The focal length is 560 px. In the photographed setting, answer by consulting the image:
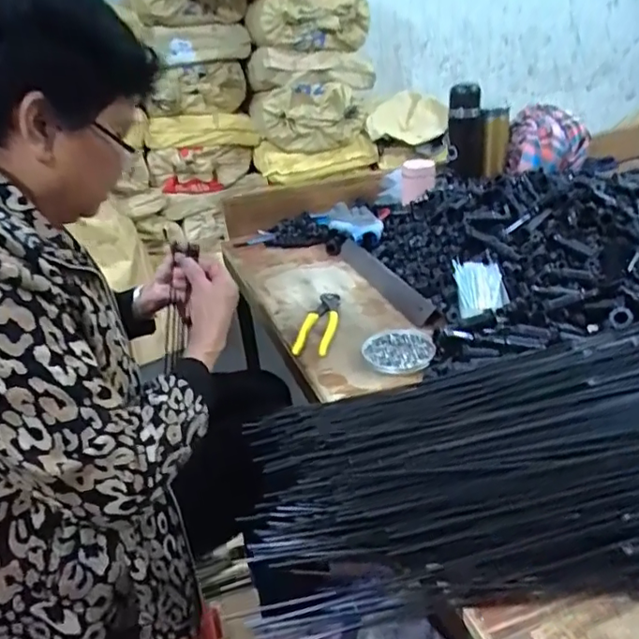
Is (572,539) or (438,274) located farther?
(438,274)

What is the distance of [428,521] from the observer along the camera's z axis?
417mm

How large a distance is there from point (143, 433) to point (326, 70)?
69.54 inches

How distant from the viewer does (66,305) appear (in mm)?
540

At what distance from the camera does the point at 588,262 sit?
0.719 m

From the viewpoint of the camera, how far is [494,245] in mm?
830

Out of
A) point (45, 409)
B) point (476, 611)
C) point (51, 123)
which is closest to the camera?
point (476, 611)

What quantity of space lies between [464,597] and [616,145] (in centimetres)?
121.7

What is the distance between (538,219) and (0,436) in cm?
73.9

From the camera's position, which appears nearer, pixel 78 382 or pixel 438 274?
pixel 78 382

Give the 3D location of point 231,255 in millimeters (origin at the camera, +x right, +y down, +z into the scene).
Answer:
(-158, -116, 1006)

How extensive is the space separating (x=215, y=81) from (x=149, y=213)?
1.806 feet

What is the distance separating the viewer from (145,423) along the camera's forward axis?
22.97 inches

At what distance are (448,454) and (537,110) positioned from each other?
1007 mm

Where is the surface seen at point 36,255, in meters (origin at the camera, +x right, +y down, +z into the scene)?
(-0.266, -0.060, 0.523)

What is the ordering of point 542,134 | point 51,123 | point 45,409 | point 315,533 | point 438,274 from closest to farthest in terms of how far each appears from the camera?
point 315,533
point 45,409
point 51,123
point 438,274
point 542,134

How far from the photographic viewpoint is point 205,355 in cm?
69.9

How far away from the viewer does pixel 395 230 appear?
1027 mm

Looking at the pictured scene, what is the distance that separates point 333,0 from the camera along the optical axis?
182.0 centimetres

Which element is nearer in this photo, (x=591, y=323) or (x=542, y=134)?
(x=591, y=323)

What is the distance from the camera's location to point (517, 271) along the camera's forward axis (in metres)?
0.777

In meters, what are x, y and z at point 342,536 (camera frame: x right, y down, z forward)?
(0.018, 0.169, 0.430)

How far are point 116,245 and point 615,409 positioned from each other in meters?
1.775
